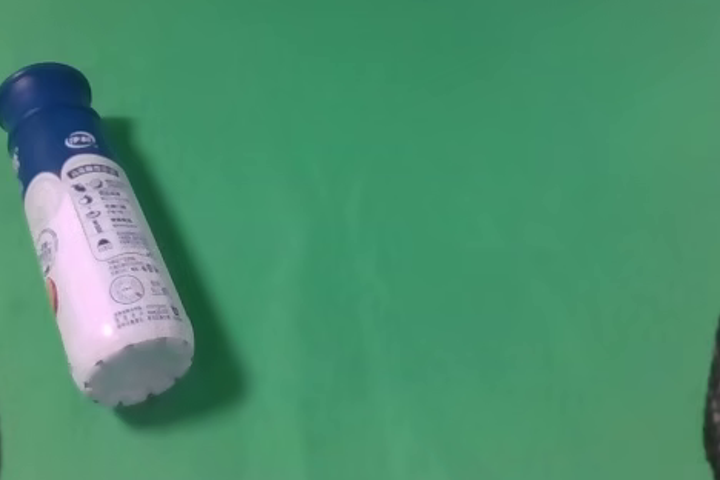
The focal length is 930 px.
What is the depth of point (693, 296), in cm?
43.2
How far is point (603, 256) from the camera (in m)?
0.45
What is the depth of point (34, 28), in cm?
56.0
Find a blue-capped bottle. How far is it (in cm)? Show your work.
Pixel: (94, 239)
Edges: (35, 248), (144, 215)
Span in the image = sqrt((144 - 35)^2 + (248 - 215)^2) = 114 px
Actual span: about 4.8 cm
Depth = focal length * actual span / span in the image = 930 * 4.8 / 114 = 39.2 cm
